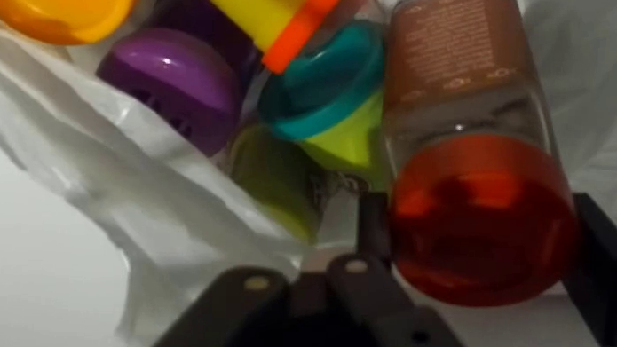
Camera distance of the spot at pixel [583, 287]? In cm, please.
Roughly 15 centimeters

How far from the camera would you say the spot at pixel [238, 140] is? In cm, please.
Roughly 23 centimeters

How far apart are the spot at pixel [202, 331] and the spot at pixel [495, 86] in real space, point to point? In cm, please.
Roughly 10 centimeters

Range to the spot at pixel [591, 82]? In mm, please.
Roughly 225 millimeters

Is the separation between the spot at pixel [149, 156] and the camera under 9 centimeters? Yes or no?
No

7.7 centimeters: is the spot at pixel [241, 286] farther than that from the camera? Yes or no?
Yes

